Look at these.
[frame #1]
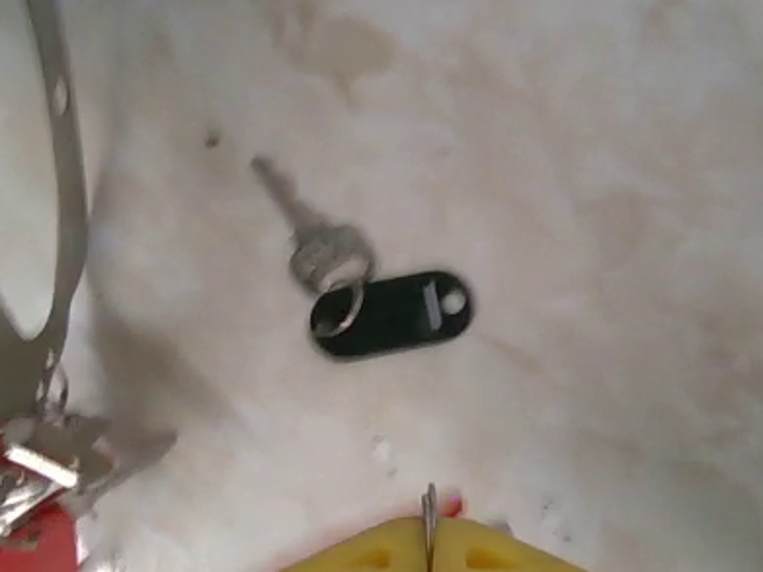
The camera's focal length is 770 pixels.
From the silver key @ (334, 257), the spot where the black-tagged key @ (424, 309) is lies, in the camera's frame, 0.027 metres to the right, 0.016 metres down and 0.006 metres back.
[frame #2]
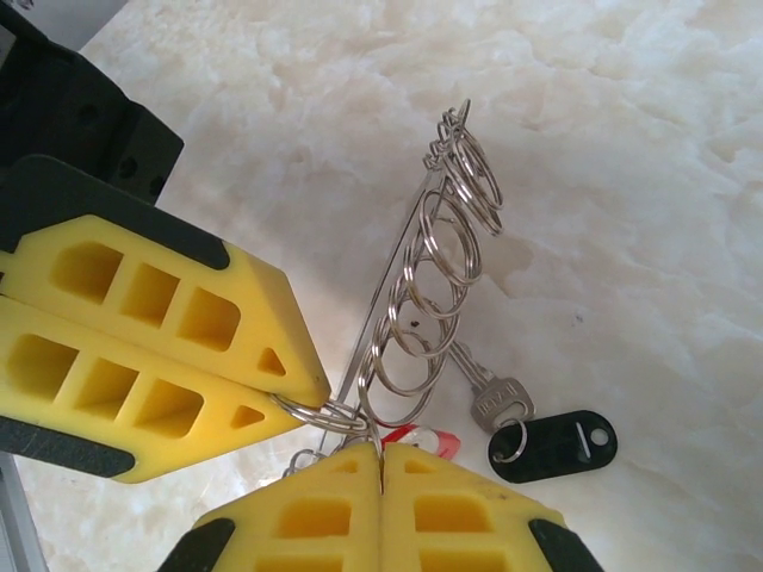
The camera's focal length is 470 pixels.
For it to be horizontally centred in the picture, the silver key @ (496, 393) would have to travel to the left.
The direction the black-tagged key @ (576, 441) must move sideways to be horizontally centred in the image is left.
